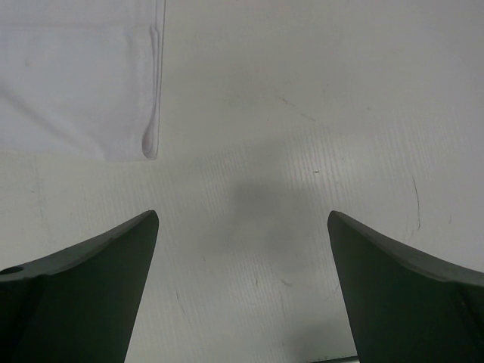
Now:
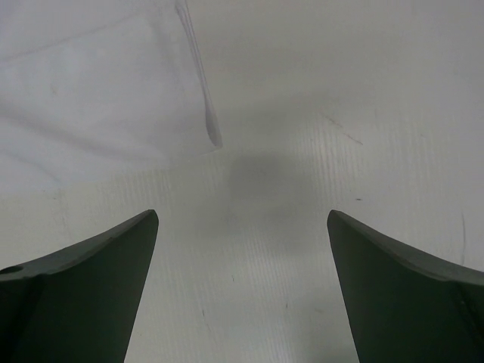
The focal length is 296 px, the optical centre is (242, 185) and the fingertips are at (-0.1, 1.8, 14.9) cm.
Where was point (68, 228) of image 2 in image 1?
[46, 220]
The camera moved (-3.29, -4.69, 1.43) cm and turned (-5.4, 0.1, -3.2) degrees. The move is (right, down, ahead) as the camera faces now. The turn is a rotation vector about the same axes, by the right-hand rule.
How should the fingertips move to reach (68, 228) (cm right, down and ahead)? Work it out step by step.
Same point in image 1: (46, 220)
Lens distortion: small
With the camera's turn undone = (46, 220) rotated by (5.4, -0.1, 3.2) degrees = (45, 181)
Parallax in y = 181 − 228 = -47 px
Pixels from centre = 181 − 185 = -4 px
Depth = (focal length × move down − pixels from centre × move ahead) / parallax = (296 × (-4.69) − (-4) × 1.43) / (-47) = (-1388.24 − (-5.72)) / (-47) = -1382.52 / (-47) = 29.4 cm
Right of the camera ≈ -17.5 cm
Down from the camera ≈ 4.3 cm
Offset = (right, down, depth) − fingertips = (-17.5, 4.3, 29.4) − (-0.1, 1.8, 14.9) = (-17.4, 2.5, 14.5) cm
Would closing now pinch that exact spot? no
